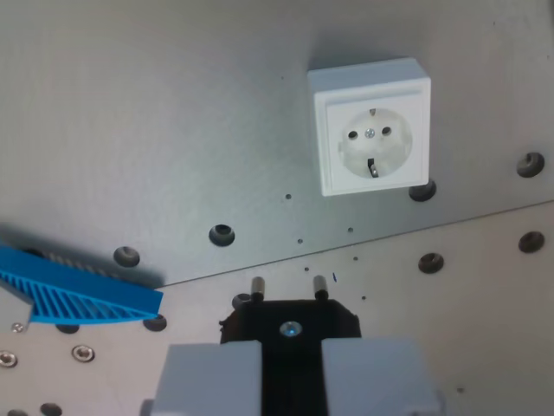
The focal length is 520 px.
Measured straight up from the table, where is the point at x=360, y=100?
5.1 centimeters
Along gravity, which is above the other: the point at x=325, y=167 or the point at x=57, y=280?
The point at x=325, y=167
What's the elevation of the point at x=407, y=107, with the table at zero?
5.2 centimeters
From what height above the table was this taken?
31.8 centimeters
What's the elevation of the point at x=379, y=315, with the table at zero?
0.0 centimeters
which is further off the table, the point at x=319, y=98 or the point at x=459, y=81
The point at x=319, y=98
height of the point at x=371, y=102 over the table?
5.3 centimeters
